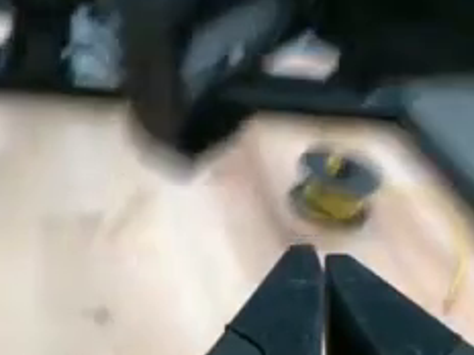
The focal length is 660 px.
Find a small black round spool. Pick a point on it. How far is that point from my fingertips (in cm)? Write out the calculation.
Where the fingertips would meet: at (324, 278), depth ≈ 10.9 cm
Small black round spool: at (332, 192), depth ≈ 51.1 cm
Ahead = object depth − fingertip depth = 51.1 − 10.9 = 40.2 cm
Right of the fingertips ≈ 4.5 cm
Down from the fingertips ≈ 0.2 cm
Total distance = √(ahead² + right² + down²) = √(40.2² + 4.5² + 0.2²) = 40.5 cm
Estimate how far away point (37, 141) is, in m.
0.528
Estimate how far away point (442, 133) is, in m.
0.669
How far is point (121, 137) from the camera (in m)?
0.559
